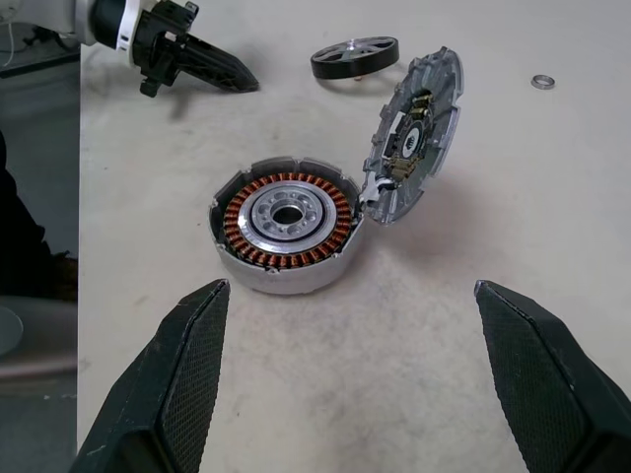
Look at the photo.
Prompt: How far apart, point to point, are pixel (499, 388) and pixel (273, 39), in cm? Leave out the unit.
Response: 43.1

Prompt: How far apart, point to point, are the lid at pixel (414, 133) and the housing at pixel (287, 224), in cm? Leave out the unit.
Response: 8.4

Prompt: How far apart, point to point, are pixel (187, 96) and pixel (430, 374), in cm? Leave out the unit.
Response: 31.1

Prompt: How far apart, point to point, are pixel (352, 309) and pixel (40, 322), in cm? Leave out the unit.
Response: 33.5

Prompt: What distance is the lid at pixel (414, 133) from the camera at, in cm? Leave out the unit.
Response: 19.9

